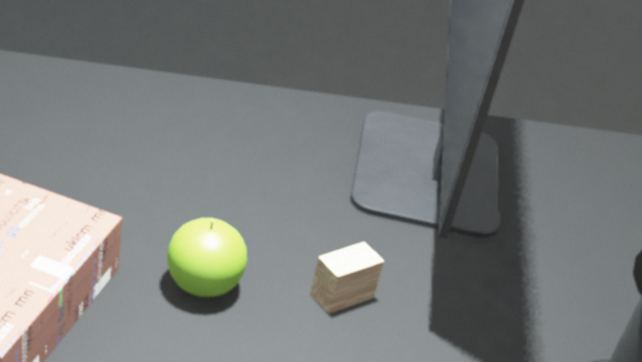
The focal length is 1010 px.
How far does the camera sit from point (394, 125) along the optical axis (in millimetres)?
1302

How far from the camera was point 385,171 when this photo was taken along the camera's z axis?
121.1cm

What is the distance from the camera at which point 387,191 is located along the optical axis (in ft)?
3.866

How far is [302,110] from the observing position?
1.312 m

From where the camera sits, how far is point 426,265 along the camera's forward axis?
1.095 meters

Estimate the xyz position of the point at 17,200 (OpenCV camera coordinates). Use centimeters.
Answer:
(-29.1, 1.8, 95.4)

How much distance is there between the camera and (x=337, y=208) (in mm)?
1151

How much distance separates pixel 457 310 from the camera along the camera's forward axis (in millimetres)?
1043

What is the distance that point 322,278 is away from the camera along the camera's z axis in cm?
99.8

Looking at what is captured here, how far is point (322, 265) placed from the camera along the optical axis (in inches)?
39.11
